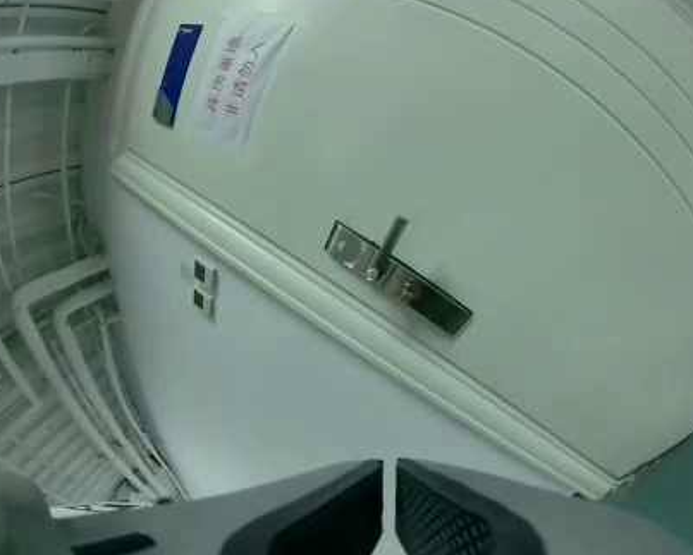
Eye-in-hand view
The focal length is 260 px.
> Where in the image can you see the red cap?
Not in this picture.
> What's the camera depth reading for pixel (528, 330)? In cm, please. Just the number.
43.0
> Check whether the distance from the camera to the lock exceeds 30 cm. Return a boolean.
True
